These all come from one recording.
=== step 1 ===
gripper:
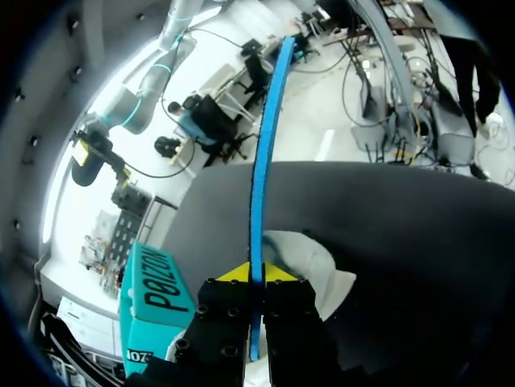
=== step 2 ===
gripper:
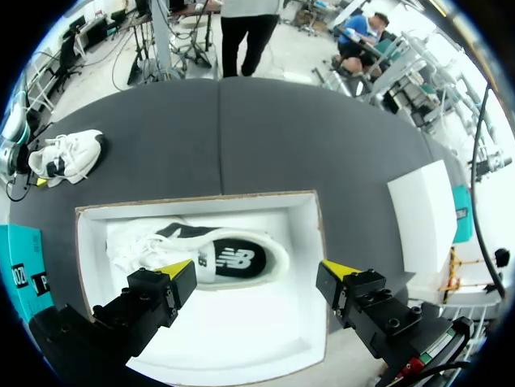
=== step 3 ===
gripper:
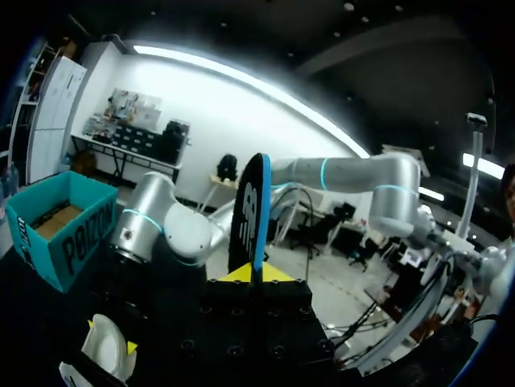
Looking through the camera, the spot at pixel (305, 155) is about 336 cm away.
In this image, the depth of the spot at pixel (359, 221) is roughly 401 cm.
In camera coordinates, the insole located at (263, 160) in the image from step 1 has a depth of 8 cm.
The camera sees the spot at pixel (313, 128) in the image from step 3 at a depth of 326 cm.
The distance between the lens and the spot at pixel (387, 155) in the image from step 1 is 78 cm.
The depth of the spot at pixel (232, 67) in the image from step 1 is 298 cm.
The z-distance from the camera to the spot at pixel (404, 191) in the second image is 36 cm.
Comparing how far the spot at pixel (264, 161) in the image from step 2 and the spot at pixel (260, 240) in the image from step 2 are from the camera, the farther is the spot at pixel (264, 161) in the image from step 2.
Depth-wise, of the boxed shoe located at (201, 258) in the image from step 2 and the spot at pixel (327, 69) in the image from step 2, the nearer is the boxed shoe located at (201, 258) in the image from step 2.
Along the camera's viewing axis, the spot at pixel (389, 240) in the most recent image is 412 cm out.
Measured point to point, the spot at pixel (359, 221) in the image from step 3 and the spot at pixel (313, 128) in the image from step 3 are 275 cm apart.
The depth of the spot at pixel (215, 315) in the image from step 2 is 24 cm.
